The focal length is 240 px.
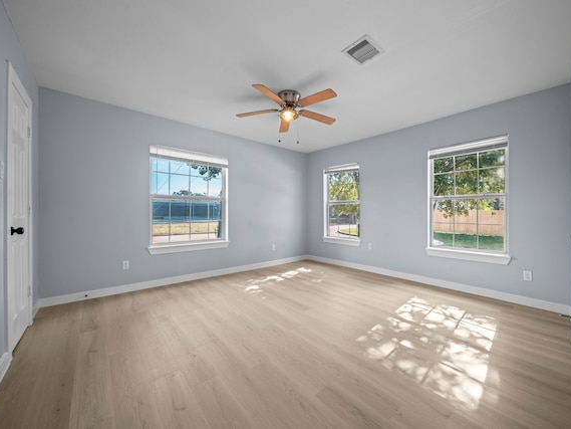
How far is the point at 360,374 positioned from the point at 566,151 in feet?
11.0

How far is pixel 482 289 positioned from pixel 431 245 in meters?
0.87

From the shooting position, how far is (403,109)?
333cm

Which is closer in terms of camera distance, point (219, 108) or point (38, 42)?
point (38, 42)

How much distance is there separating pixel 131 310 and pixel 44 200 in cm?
172

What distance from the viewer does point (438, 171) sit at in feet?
12.4

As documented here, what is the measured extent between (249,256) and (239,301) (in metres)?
1.78

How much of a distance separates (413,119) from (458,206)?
4.90 feet

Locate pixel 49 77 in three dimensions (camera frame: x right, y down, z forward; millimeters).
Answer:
(-2625, -1523, 2789)

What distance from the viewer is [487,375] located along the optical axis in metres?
1.67

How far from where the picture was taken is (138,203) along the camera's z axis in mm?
3671

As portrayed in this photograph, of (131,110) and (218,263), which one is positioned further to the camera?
(218,263)

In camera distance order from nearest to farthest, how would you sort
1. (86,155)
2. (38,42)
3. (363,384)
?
(363,384)
(38,42)
(86,155)

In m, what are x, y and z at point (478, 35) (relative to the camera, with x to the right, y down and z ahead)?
(1.60, -1.48, 1.95)

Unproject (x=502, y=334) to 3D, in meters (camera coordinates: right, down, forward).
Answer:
(2.06, 1.14, 2.23)

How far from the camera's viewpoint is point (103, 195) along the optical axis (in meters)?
3.40

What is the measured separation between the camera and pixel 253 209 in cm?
497

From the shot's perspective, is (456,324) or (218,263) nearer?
(456,324)

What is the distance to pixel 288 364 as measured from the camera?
184 cm

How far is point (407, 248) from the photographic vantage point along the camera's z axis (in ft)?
13.3

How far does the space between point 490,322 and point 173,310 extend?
3500 millimetres

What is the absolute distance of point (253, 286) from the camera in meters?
3.79

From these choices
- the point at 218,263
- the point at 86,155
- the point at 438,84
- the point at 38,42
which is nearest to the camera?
the point at 38,42
